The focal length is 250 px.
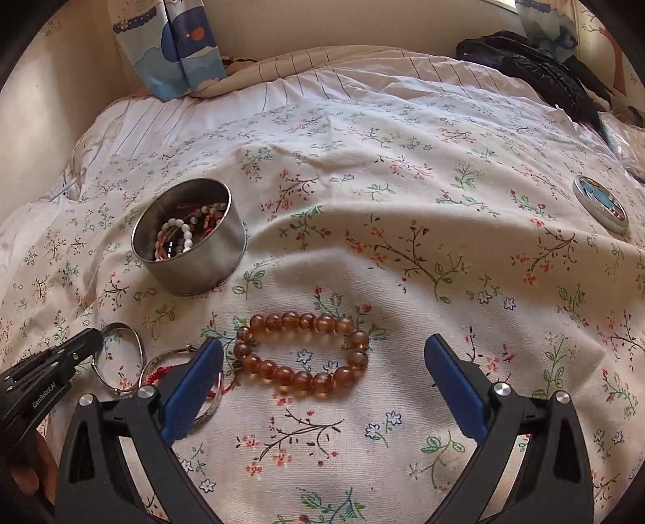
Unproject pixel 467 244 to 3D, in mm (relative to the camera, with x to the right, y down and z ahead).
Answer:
(94, -17, 143)

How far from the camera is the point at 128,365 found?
142 mm

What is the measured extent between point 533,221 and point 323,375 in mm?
169

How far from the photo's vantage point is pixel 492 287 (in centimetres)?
13.4

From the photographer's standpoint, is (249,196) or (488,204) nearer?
(488,204)

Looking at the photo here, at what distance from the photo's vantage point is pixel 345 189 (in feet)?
0.613

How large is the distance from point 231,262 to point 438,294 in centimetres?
15.9

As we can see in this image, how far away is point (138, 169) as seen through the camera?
0.352 metres

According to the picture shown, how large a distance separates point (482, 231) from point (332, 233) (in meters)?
0.105

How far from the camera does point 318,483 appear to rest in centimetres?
8.3

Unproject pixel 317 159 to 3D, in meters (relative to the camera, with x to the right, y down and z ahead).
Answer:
(-0.007, -0.104, 0.215)

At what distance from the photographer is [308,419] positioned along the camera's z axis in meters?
0.114

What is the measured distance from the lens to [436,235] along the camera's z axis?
0.486ft

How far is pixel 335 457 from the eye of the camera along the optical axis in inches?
3.64

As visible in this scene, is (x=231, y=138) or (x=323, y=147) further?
(x=231, y=138)

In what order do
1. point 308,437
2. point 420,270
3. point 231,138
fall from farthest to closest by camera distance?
point 231,138 → point 420,270 → point 308,437

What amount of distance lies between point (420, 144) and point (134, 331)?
1.081 ft

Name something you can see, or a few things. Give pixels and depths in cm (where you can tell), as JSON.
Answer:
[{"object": "round metal tin", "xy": [202, 270], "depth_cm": 17.5}, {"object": "blue patterned bag", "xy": [177, 48]}, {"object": "black garment", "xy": [544, 73]}, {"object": "wide bangle", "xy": [140, 351]}, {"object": "bedspread", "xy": [363, 202], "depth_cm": 16.9}, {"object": "amber bead bracelet", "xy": [282, 321]}]
